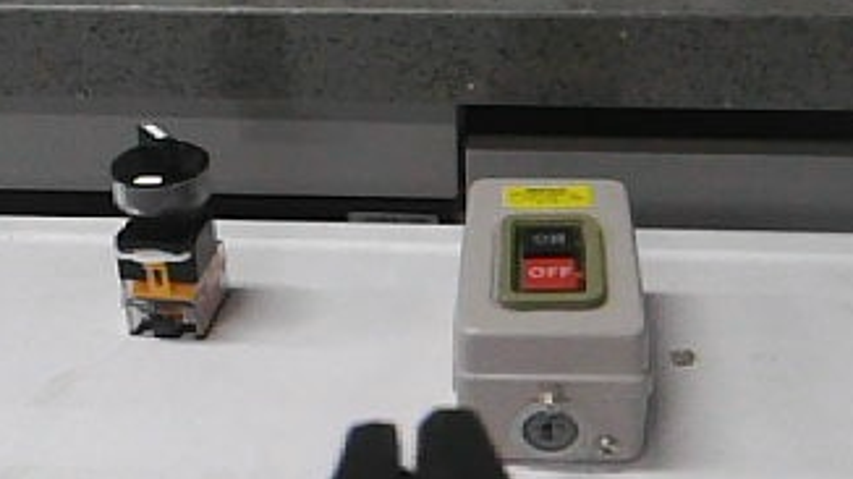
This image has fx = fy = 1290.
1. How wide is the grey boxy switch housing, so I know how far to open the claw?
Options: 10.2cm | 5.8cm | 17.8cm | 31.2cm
5.8cm
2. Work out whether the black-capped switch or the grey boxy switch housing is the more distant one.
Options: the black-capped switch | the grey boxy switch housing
the black-capped switch
